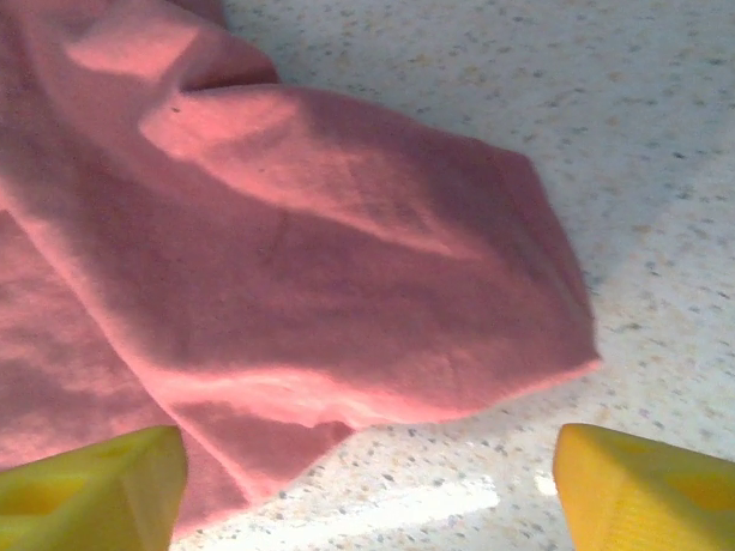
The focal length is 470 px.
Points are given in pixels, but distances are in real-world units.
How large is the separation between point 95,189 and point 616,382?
0.759ft

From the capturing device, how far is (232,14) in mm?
210

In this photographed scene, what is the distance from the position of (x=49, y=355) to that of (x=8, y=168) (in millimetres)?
92

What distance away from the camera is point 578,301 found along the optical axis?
7.21 inches

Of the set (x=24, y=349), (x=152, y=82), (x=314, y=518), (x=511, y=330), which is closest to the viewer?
(x=511, y=330)

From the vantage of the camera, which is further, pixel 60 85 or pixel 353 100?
pixel 60 85

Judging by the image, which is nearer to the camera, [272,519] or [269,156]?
[269,156]

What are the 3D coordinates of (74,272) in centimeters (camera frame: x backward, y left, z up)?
(-19.2, 12.2, 0.1)

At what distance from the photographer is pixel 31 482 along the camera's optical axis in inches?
2.79

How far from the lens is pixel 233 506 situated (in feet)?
0.70

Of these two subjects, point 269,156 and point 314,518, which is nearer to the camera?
point 269,156

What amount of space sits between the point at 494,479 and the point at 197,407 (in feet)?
0.41

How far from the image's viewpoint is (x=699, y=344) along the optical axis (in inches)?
7.07

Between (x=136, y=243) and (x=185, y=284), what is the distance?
0.094ft

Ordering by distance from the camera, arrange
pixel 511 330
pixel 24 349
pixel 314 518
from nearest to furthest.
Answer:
1. pixel 511 330
2. pixel 314 518
3. pixel 24 349

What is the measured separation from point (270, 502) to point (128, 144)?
171mm

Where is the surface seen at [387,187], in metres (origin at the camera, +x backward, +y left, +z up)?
(-0.170, -0.007, 0.032)

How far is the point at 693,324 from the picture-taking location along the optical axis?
18.0 cm

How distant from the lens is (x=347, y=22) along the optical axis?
20.1 cm

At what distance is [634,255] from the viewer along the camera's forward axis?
0.18 m

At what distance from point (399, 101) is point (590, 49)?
77 mm

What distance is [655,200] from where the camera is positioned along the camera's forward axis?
18.1 cm

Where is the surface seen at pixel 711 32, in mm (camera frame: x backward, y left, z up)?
(-177, -130, 92)
